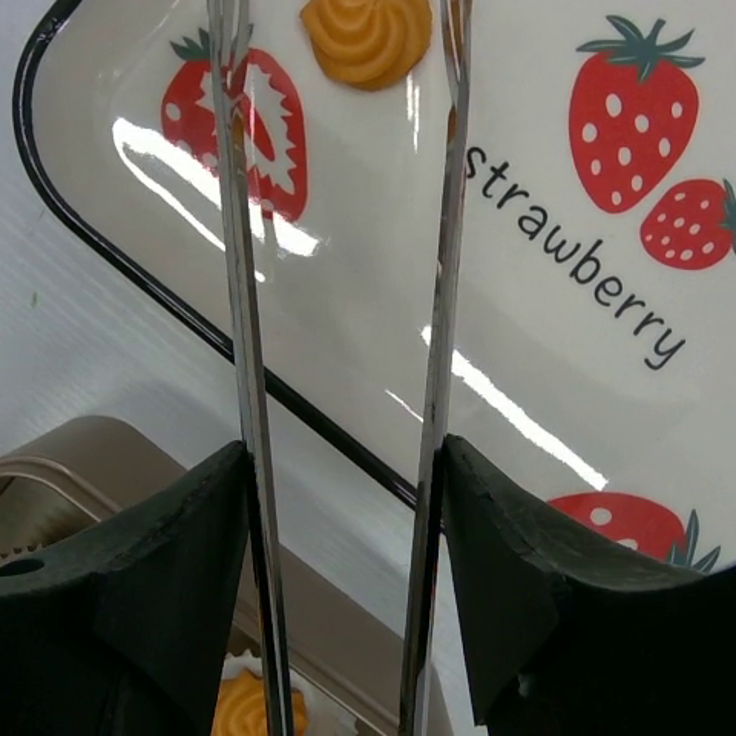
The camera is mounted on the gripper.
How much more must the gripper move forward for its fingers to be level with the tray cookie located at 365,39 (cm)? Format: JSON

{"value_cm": 12.1}

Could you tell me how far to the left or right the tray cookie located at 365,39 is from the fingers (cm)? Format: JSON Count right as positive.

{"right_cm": 0.5}

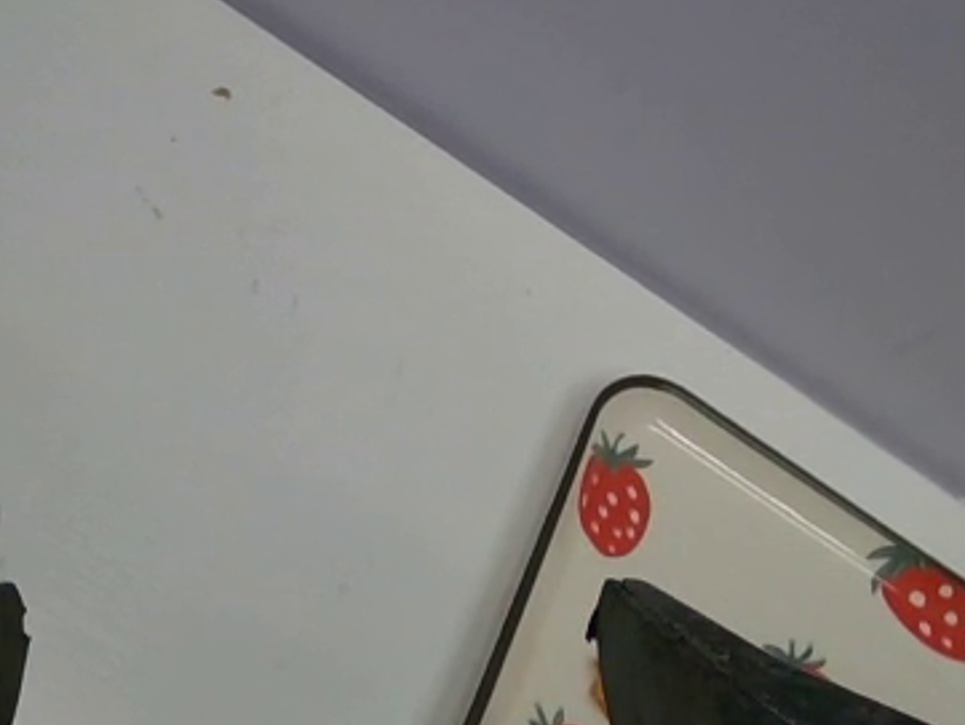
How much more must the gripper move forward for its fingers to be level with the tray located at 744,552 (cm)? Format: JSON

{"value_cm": 21.1}

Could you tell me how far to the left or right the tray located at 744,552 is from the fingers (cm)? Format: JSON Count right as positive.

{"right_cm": 19.8}

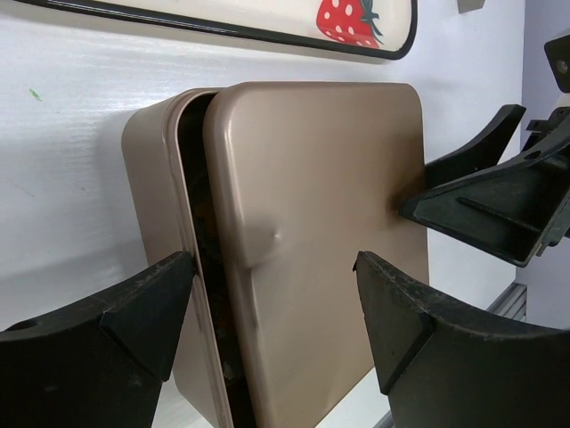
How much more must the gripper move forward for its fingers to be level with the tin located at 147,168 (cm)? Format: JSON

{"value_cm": 3.3}

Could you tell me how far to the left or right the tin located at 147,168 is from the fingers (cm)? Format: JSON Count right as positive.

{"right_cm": -5.6}

